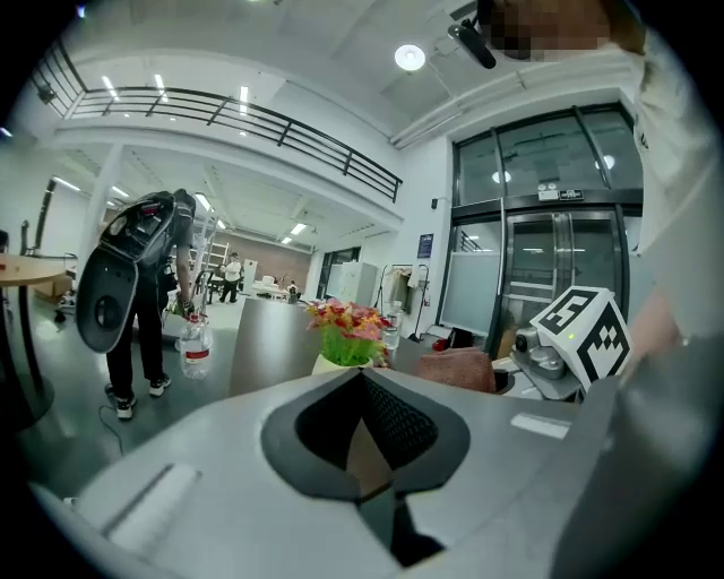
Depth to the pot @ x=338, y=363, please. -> 0.31 m.
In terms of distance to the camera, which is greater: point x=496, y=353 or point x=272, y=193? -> Point x=272, y=193.
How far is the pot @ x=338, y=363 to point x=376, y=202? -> 3.30 m.
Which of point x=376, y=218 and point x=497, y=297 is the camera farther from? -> Point x=376, y=218.
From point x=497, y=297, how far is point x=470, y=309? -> 0.48 m.
